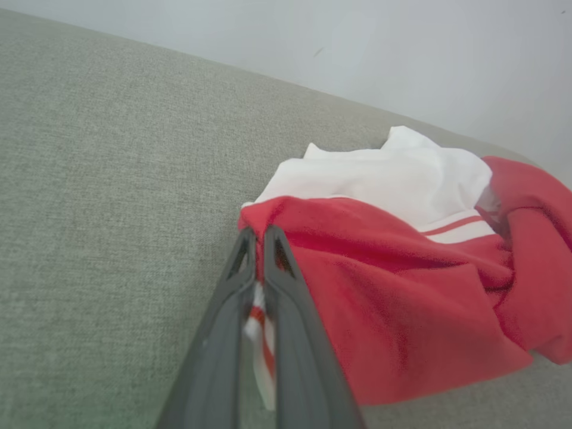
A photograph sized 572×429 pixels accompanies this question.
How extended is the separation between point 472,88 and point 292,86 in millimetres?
442

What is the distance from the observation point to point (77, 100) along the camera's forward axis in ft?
0.547

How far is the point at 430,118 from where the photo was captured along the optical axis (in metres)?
0.619

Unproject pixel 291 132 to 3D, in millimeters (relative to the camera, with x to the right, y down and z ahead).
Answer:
(3, -66, 238)

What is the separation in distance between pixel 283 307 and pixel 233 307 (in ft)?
0.041

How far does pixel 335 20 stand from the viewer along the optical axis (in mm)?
452

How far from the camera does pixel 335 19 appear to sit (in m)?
0.452

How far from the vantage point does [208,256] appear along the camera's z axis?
5.35 inches

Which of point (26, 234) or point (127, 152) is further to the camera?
point (127, 152)

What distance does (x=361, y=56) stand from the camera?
50.1 centimetres

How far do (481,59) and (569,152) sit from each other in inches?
17.58

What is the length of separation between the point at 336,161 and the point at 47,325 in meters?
0.177

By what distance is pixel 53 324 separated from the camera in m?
0.094

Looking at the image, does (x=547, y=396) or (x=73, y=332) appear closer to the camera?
(x=73, y=332)

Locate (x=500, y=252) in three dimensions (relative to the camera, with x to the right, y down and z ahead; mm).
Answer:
(130, 23, 185)

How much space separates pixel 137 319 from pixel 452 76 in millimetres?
652

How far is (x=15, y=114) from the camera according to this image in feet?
0.466

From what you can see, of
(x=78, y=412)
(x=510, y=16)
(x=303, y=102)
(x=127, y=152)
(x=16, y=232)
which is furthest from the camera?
(x=510, y=16)

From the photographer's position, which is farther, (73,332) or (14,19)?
(14,19)

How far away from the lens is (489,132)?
0.677 meters

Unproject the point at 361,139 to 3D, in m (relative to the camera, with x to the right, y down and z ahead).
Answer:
(0.070, -0.070, 0.280)

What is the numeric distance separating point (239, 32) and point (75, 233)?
1.391ft

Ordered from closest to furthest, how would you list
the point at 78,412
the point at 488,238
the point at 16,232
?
the point at 78,412 → the point at 16,232 → the point at 488,238
